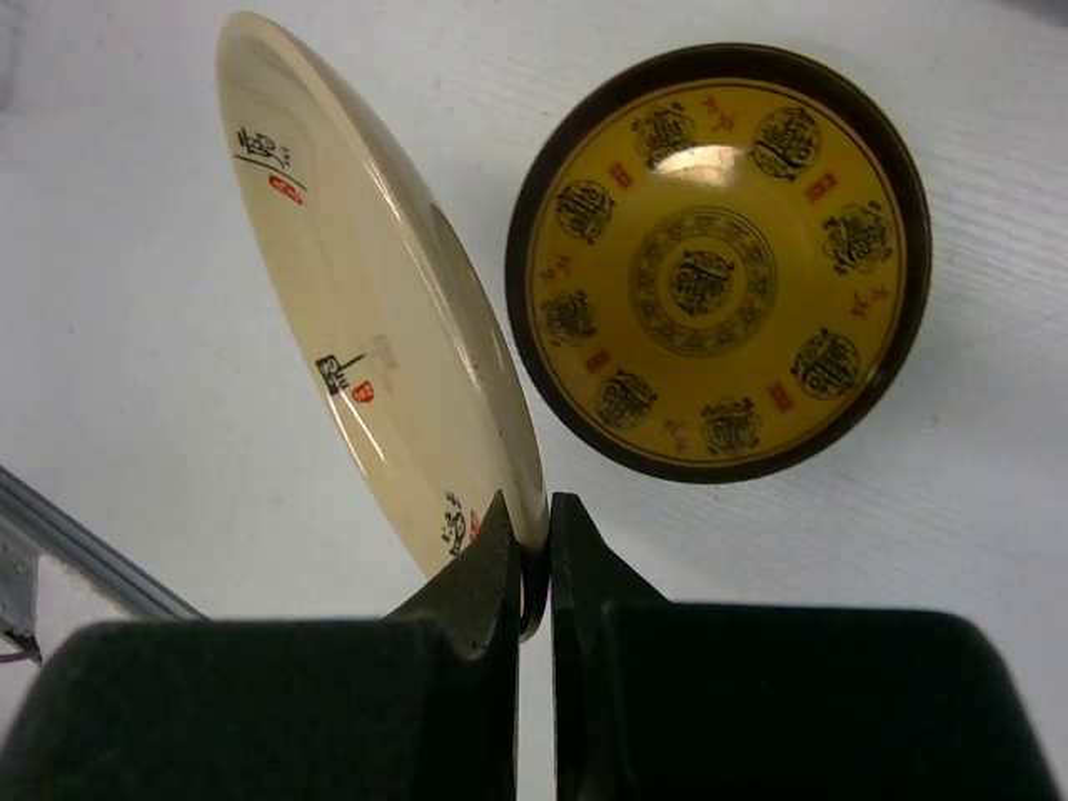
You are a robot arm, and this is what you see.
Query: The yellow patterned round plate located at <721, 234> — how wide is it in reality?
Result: 14.9 centimetres
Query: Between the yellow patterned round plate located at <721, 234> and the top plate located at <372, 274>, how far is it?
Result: 12.4 centimetres
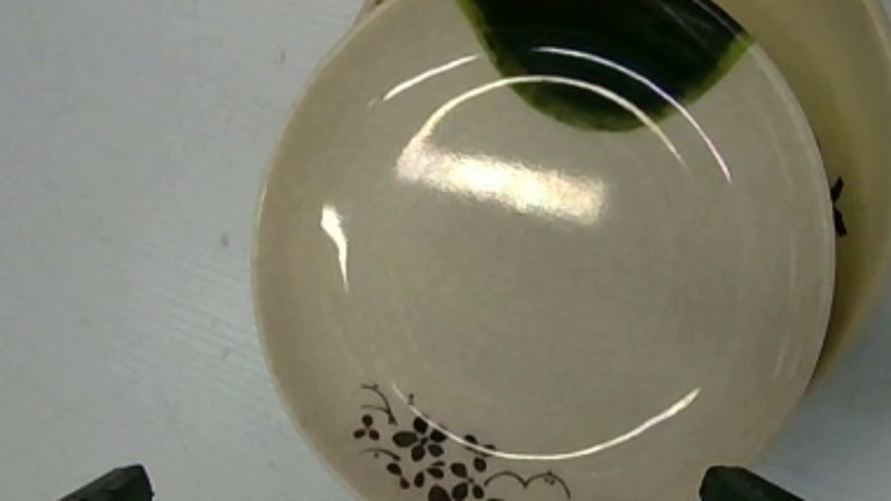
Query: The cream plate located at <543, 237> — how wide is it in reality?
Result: 14.7 centimetres
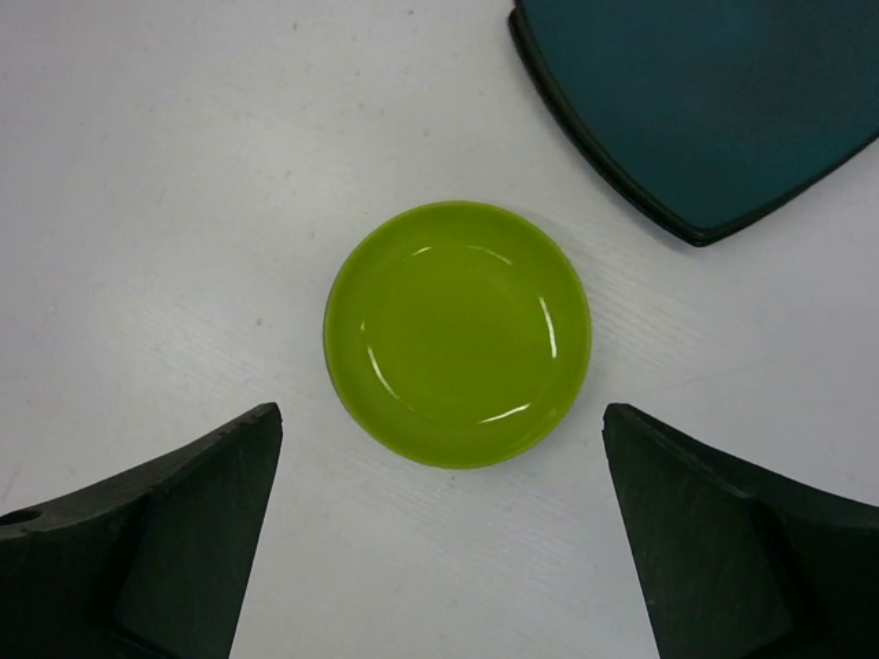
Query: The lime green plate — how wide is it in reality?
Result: 15.0 centimetres
